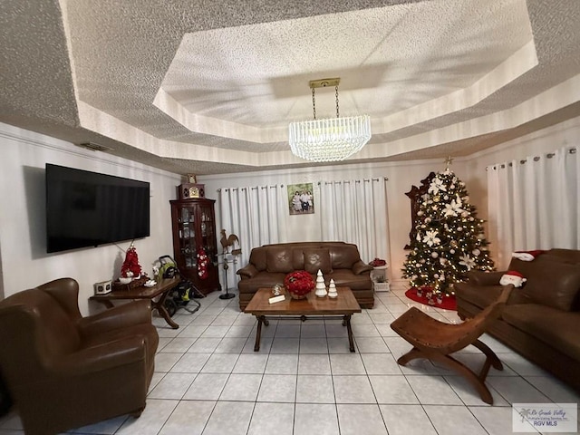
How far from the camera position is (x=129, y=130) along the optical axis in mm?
2711

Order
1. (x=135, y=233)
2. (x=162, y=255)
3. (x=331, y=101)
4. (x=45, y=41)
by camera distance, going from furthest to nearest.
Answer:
(x=162, y=255), (x=135, y=233), (x=331, y=101), (x=45, y=41)

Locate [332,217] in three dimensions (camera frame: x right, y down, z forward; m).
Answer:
(0.81, 0.01, 4.75)

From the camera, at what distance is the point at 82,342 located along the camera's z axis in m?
2.10

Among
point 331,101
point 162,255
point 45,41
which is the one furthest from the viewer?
point 162,255

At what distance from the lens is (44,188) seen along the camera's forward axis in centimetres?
243

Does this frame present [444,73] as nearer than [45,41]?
No

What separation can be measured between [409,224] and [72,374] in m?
4.89

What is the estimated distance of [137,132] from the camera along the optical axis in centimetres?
284

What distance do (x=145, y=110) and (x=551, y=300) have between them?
13.6 feet

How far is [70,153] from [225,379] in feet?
9.22

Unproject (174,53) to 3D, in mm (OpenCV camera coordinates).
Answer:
(-713, -1015, 1533)

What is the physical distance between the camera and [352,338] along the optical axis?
2.55 metres

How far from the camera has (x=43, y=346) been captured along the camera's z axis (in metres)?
1.58

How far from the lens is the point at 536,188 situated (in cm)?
306

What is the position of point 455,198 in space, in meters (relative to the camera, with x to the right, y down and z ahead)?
(2.41, -0.27, 3.63)

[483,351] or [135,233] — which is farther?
[135,233]

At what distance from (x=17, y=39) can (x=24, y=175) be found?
5.22 ft

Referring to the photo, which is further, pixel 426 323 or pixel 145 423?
pixel 426 323

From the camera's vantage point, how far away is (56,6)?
1.03 meters

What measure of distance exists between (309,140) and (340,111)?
915mm

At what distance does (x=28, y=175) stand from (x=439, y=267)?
16.0ft

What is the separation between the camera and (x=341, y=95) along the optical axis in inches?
107
